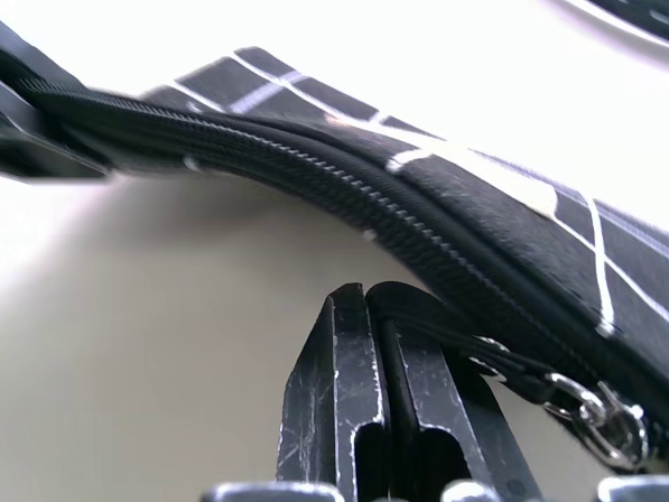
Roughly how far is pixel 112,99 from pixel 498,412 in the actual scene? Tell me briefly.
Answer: Around 0.090 meters.
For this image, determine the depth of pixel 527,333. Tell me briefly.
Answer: Maybe 0.064 meters.
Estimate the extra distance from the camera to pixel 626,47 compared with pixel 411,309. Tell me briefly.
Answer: Estimated 0.160 meters.
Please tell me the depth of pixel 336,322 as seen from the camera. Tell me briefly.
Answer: Estimated at 0.072 meters.
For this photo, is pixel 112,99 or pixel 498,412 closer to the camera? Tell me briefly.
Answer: The nearer one is pixel 498,412.
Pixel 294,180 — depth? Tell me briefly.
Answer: It's 0.076 meters away.
